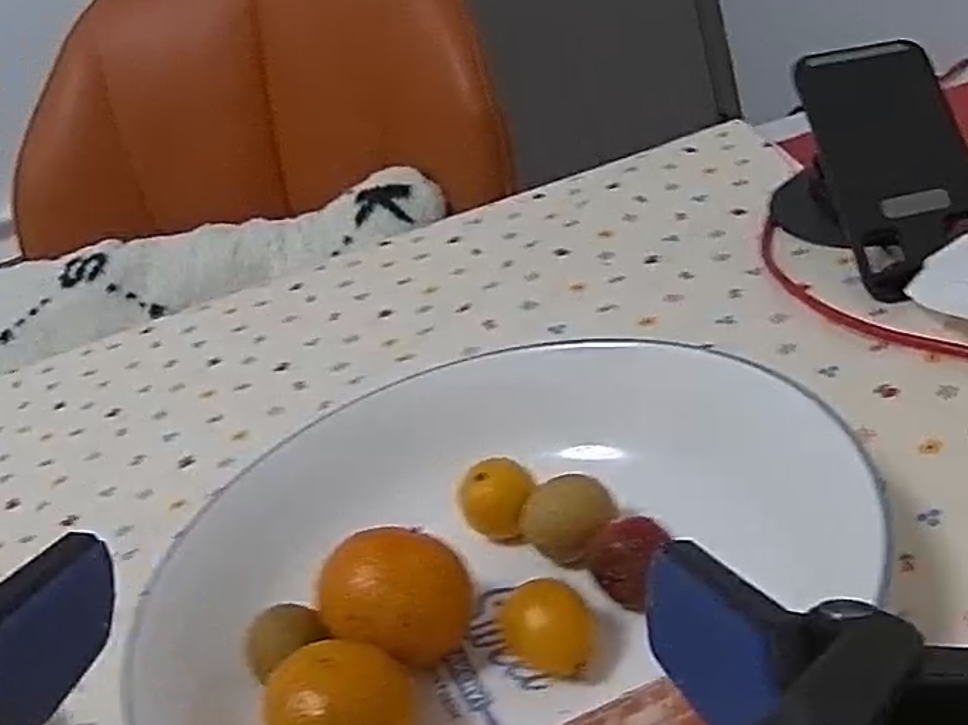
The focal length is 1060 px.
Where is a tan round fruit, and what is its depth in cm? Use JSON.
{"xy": [567, 512], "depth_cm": 29.5}
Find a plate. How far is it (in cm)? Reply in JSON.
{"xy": [700, 442], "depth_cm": 30.6}
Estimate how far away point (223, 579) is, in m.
0.315
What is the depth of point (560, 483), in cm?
30.2
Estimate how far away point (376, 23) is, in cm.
79.5
